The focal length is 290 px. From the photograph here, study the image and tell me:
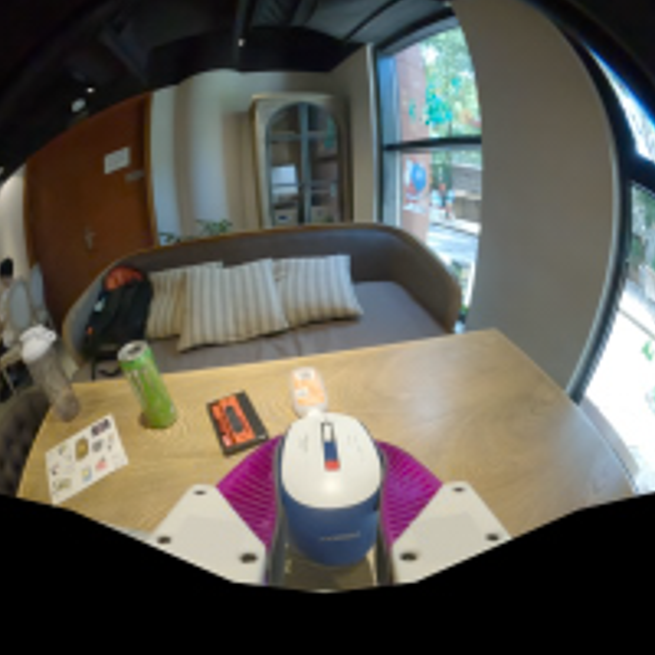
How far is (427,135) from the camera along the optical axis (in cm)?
151.9

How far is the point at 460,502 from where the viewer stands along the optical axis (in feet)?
0.269

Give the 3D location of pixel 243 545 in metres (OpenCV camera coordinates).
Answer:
(-0.025, 0.066, 0.065)

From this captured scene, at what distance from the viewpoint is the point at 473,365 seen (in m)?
0.555

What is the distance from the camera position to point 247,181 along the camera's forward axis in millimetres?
2424

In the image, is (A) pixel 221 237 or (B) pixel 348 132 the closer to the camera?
(A) pixel 221 237

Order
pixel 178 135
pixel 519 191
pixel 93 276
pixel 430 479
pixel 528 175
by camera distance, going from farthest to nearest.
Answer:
pixel 93 276, pixel 178 135, pixel 519 191, pixel 528 175, pixel 430 479

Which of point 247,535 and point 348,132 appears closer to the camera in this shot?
point 247,535

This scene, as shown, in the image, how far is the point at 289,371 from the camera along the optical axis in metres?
0.563

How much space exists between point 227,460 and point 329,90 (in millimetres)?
2841

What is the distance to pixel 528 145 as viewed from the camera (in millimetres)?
699

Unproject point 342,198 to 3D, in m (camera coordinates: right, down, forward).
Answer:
(0.139, -1.207, 2.484)

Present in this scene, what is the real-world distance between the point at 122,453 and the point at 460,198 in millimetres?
1856

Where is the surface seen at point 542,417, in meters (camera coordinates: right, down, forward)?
(0.403, 0.166, 0.401)

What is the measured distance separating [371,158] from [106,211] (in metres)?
2.659

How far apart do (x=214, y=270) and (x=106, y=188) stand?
224.7 centimetres

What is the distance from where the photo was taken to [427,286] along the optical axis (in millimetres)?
1197

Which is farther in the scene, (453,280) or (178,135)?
(178,135)

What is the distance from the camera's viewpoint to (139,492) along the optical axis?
0.301 meters

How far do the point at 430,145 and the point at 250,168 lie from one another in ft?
5.583

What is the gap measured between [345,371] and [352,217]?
7.366 feet

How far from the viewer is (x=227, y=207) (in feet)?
8.050

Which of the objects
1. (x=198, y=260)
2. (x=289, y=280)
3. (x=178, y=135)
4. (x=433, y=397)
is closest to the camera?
(x=433, y=397)
